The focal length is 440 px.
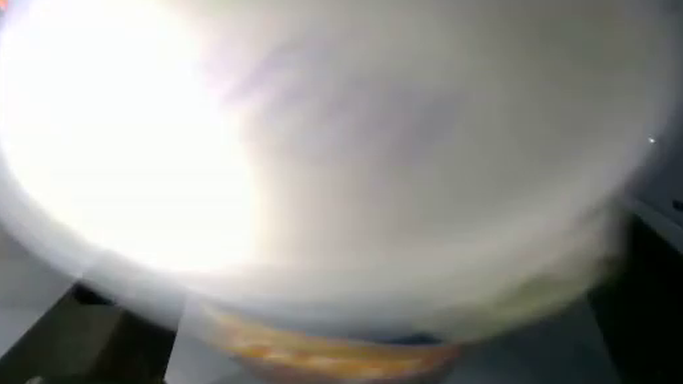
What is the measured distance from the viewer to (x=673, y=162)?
18.0cm

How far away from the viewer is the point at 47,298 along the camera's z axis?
245 mm

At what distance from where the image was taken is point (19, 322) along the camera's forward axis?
238 millimetres

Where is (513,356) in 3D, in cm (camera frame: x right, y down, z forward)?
(8.5, 8.1, 21.3)

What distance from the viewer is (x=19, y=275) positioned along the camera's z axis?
25.3 centimetres

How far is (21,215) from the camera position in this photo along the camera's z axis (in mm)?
276

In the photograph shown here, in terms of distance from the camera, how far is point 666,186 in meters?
0.189

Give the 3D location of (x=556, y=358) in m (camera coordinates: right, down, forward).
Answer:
(0.105, 0.082, 0.211)

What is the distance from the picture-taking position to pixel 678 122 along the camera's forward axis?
16.9cm

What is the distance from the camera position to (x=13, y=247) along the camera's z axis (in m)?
0.263

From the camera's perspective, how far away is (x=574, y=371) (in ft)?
0.682
